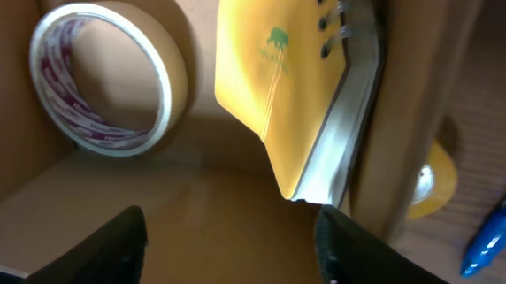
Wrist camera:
If I add a logo on one half, which half makes it overlap the cream tape roll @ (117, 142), right or left? left
With x growing to the right, is centre_x minus the cream tape roll's x less than zero? no
